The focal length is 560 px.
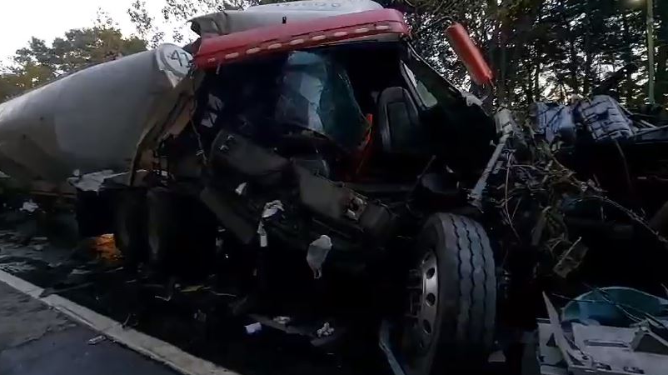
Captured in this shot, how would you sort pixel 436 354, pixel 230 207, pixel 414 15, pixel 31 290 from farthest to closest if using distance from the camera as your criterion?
pixel 414 15 → pixel 31 290 → pixel 230 207 → pixel 436 354

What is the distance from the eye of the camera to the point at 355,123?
3943 millimetres

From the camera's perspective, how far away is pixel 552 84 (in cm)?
1531

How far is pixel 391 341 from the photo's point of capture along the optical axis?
3356 millimetres

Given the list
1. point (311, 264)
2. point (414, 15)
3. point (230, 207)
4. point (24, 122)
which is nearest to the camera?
point (311, 264)

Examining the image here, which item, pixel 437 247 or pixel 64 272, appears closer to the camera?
pixel 437 247

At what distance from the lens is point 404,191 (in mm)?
3903

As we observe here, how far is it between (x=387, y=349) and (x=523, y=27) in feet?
40.5

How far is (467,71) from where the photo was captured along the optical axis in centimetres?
424

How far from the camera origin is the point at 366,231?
3.35m

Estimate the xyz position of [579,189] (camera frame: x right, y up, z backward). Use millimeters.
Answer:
(1505, -13, -3423)

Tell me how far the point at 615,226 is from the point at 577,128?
1.08 metres

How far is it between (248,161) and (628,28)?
44.6 feet

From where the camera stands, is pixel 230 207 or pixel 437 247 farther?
pixel 230 207

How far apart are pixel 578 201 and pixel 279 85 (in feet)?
7.19

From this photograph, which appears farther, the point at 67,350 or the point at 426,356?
the point at 67,350

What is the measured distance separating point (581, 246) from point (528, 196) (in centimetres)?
42

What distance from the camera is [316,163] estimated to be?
12.1 feet

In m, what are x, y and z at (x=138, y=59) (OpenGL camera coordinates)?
(-2.15, 1.41, -6.19)

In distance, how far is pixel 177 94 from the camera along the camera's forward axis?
4599 millimetres

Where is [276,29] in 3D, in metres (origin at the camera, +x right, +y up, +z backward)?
(-0.39, 1.05, -3.74)

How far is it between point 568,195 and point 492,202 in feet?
1.62

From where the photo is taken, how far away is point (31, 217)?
1165 cm
